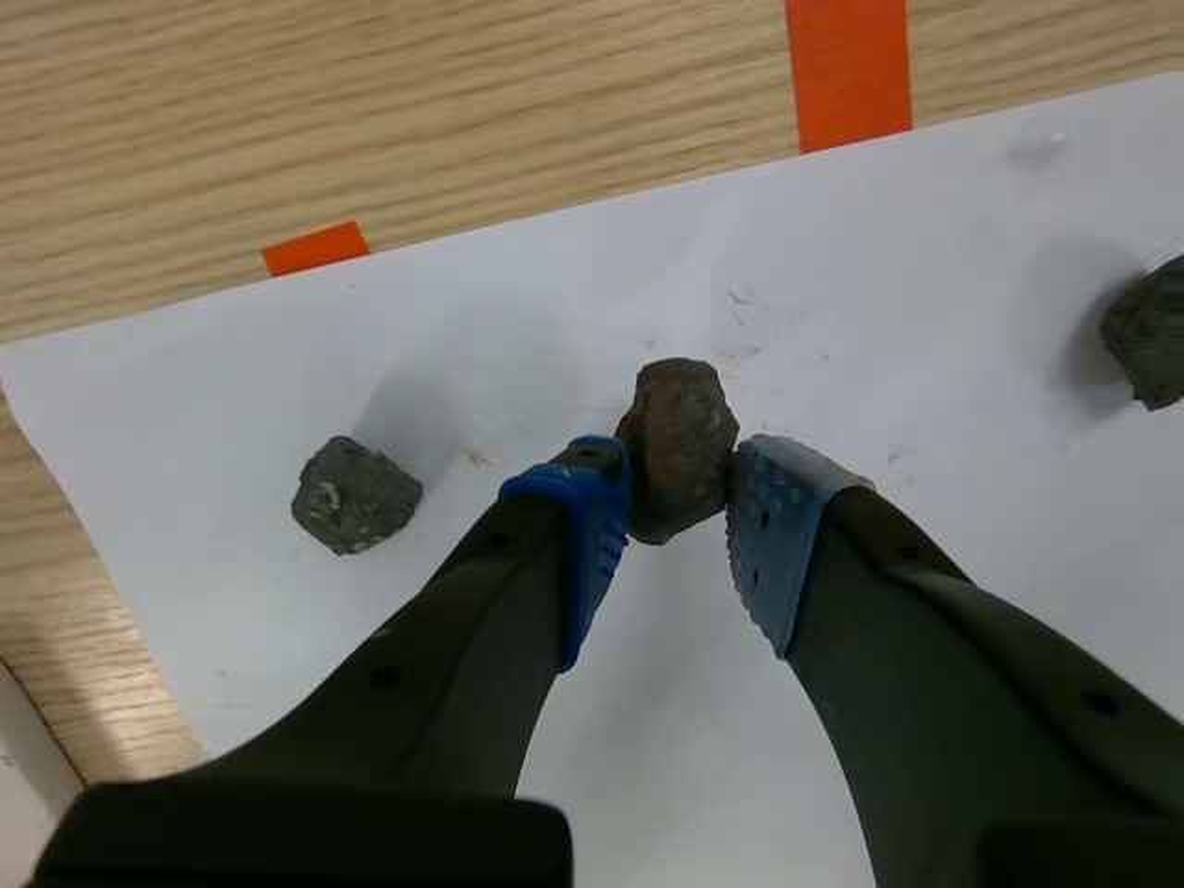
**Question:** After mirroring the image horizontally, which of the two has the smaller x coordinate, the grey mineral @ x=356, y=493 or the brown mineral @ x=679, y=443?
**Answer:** the brown mineral

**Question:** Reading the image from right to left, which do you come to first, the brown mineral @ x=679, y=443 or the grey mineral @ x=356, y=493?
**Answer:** the brown mineral

